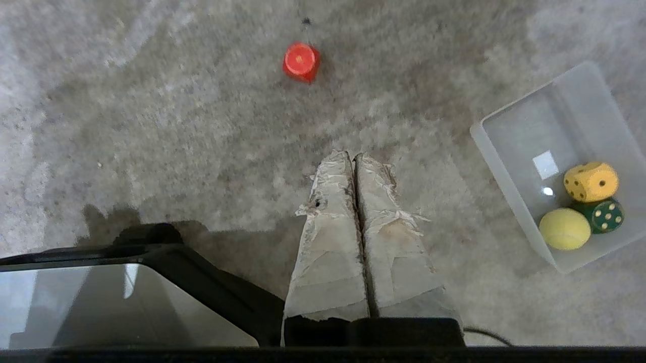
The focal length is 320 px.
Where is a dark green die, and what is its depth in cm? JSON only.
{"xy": [604, 215], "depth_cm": 49.3}
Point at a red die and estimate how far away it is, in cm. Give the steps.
Pixel: (301, 61)
Endpoints: (295, 79), (307, 44)
Apparent span = √((307 - 295)² + (79 - 44)²) = 37 px
Actual span ≈ 5.7 cm
Distance from the camera = focal length × actual span / apparent span = 320 × 5.7 / 37 = 49.3 cm
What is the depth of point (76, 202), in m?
0.62
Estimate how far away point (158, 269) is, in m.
0.34
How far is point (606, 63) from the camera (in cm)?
52.5
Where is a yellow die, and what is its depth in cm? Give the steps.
Pixel: (590, 181)
Endpoints: (586, 164), (596, 201)
Apparent span = √((596 - 586)² + (201 - 164)²) = 38 px
Actual span ≈ 6.1 cm
Distance from the camera = focal length × actual span / apparent span = 320 × 6.1 / 38 = 51.4 cm
